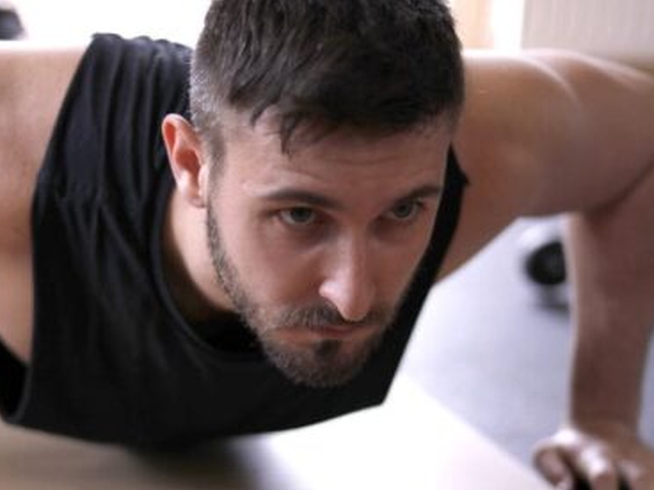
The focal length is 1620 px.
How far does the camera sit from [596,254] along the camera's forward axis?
1877 millimetres

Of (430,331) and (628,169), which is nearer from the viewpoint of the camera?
(628,169)

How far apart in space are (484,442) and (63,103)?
0.71 m

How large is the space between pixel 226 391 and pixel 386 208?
1.30 feet

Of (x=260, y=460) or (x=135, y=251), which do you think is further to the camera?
(x=260, y=460)

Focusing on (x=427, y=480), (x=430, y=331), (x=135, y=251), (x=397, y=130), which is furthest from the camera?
(x=430, y=331)

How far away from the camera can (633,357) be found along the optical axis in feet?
6.13

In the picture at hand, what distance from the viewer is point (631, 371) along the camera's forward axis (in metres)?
1.87

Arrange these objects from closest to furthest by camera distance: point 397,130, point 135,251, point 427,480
1. point 397,130
2. point 135,251
3. point 427,480

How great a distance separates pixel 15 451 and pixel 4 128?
462mm

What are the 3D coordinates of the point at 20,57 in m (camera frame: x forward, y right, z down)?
(1.54, -0.29, -0.18)

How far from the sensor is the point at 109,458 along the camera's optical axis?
1.81 m

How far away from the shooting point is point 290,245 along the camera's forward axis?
1.30 metres

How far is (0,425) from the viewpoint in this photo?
6.16 feet

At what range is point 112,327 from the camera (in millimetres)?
1590

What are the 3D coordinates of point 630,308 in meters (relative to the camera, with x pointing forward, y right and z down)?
(1.87, 0.34, 0.07)

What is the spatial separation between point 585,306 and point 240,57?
0.75 metres

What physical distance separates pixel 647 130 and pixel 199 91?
0.67 metres

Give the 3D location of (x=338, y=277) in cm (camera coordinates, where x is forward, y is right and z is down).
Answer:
(129, 1, 3)

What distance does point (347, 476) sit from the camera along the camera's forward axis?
180 cm

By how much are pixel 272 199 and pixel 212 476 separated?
595mm

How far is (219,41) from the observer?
51.3 inches

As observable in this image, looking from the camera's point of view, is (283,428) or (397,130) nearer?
(397,130)
